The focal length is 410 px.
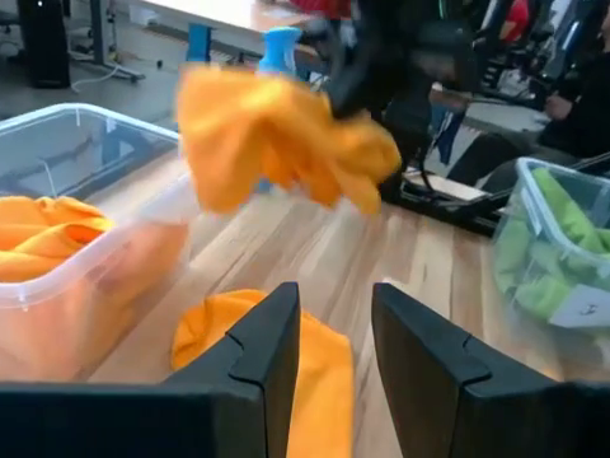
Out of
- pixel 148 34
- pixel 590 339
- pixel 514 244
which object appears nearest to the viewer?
pixel 590 339

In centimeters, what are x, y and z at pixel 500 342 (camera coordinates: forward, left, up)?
(48.7, -23.2, -13.5)

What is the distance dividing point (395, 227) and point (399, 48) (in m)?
0.37

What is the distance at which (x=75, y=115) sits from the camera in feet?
1.42

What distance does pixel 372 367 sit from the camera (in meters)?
0.42

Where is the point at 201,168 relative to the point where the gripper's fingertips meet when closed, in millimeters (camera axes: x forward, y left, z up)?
(202, 88, 66)

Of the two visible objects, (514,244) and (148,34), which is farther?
(148,34)

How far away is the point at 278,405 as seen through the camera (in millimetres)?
68

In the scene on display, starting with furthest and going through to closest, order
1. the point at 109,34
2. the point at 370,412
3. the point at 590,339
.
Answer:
the point at 109,34
the point at 590,339
the point at 370,412

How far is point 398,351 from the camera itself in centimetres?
8.3

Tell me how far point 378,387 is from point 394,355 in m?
0.35

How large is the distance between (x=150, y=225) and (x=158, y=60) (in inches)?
162.93

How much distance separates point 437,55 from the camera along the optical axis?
30.3cm

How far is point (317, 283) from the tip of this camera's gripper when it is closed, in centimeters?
40.3

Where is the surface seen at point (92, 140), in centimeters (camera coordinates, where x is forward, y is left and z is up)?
(44.8, 23.3, 9.7)

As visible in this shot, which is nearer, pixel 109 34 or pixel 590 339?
pixel 590 339

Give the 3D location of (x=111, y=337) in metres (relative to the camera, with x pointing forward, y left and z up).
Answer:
(0.367, 0.175, -0.098)

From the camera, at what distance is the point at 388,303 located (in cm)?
9.0

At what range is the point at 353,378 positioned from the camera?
40.3 centimetres

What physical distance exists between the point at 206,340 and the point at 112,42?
4128 mm

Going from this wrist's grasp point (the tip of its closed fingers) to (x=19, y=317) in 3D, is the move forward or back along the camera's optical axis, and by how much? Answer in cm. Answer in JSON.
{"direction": "forward", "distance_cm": 14.5}

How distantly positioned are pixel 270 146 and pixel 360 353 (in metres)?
0.24

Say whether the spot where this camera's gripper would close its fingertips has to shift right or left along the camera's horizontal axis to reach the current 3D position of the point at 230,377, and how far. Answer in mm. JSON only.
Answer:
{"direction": "left", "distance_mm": 20}

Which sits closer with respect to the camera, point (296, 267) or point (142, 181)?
point (296, 267)

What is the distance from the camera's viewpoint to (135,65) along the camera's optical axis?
377.0 cm

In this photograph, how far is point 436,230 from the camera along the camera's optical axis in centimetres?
67.4

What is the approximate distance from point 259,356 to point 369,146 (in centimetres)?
29.3
